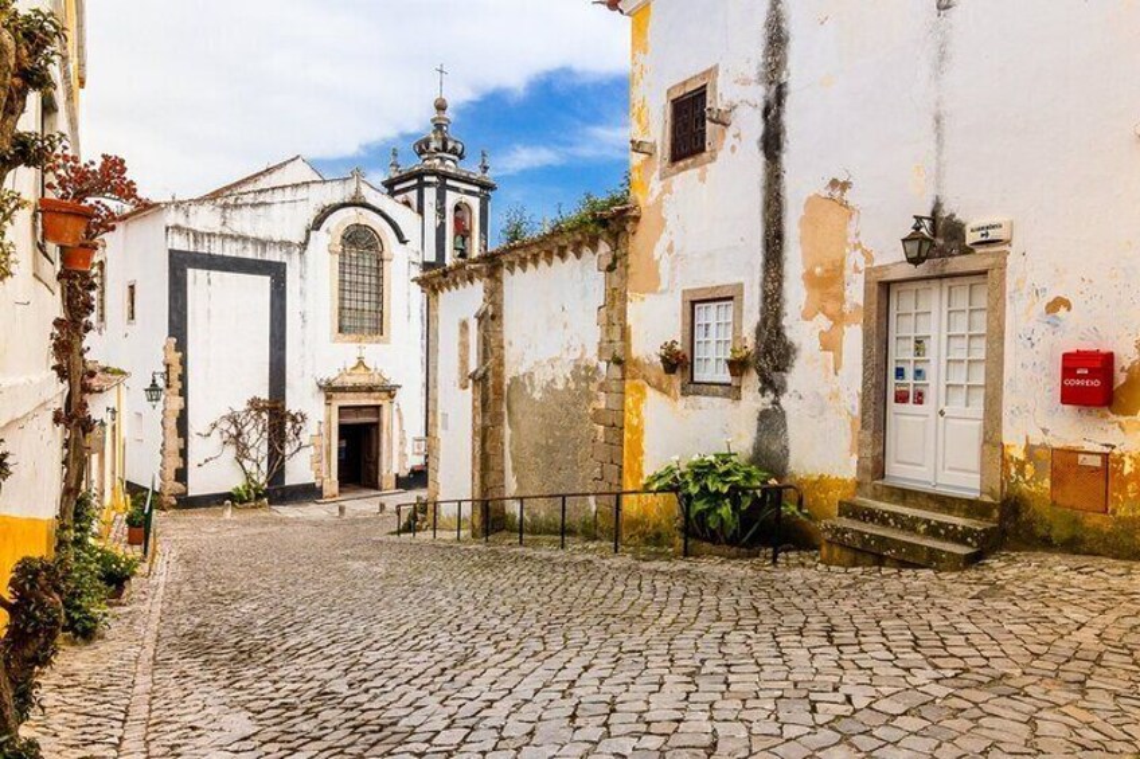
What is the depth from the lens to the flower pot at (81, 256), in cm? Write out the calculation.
Edge pixels: (60, 253), (96, 253)
True size across the line of sight ≈ 31.6 cm
Size in pixels = 96 - 60 = 36 px
Focal length ≈ 760 px
Distance = focal length × true size / size in pixels = 760 × 31.6 / 36 = 667.1 cm
